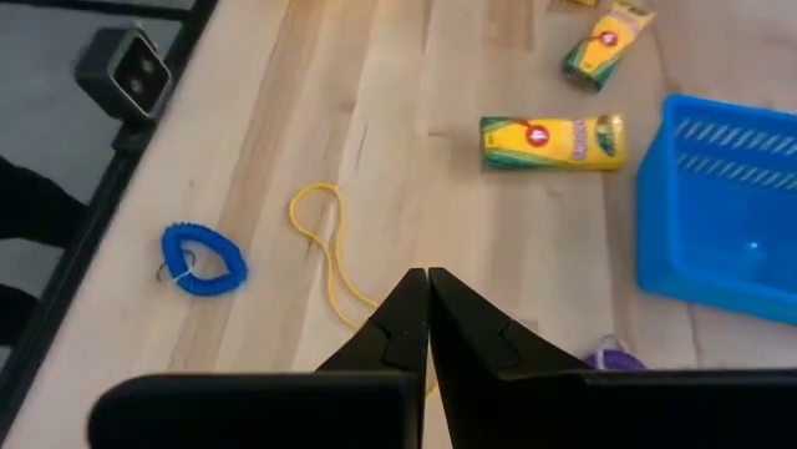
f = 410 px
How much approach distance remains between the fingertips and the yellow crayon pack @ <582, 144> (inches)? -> 7in.
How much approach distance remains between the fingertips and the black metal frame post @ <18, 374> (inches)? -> 3in.
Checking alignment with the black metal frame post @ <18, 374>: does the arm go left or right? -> My answer: left.
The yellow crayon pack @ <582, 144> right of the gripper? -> Yep.
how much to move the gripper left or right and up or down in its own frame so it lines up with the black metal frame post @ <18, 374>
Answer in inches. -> Go 9in left and 4in down.
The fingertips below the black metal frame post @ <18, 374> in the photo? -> Nope.
